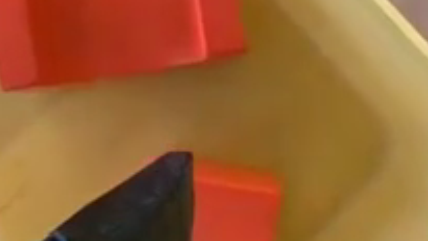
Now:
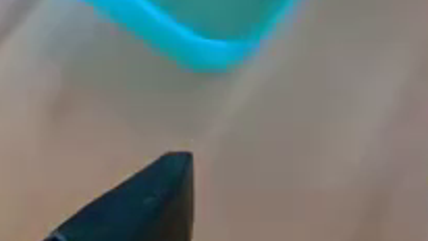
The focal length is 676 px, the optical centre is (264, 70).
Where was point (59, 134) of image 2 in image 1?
out of view
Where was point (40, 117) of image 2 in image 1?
out of view
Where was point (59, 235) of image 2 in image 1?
on the gripper
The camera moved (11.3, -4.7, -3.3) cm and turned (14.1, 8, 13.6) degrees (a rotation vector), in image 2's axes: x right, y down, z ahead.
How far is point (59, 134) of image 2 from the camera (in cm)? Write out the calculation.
In image 1: out of view, so can't triangulate
Estimated depth ≈ 24.6 cm
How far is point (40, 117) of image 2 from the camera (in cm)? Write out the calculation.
In image 1: out of view, so can't triangulate
Estimated depth ≈ 24.7 cm
